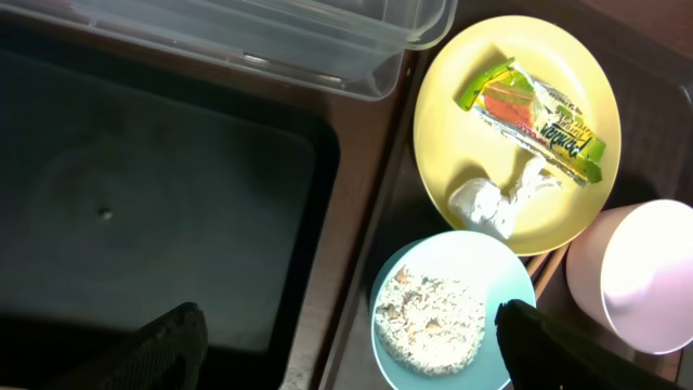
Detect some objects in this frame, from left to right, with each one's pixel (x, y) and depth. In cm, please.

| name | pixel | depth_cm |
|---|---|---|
| black tray | [131, 192] | 22.8 |
| clear plastic container | [354, 48] | 20.1 |
| yellow plate | [453, 146] | 27.6 |
| crumpled white tissue | [482, 206] | 25.2 |
| light blue bowl | [491, 262] | 25.1 |
| green snack wrapper | [534, 115] | 28.7 |
| wooden chopsticks | [556, 257] | 29.8 |
| pink cup | [630, 271] | 31.6 |
| black tray | [652, 85] | 32.3 |

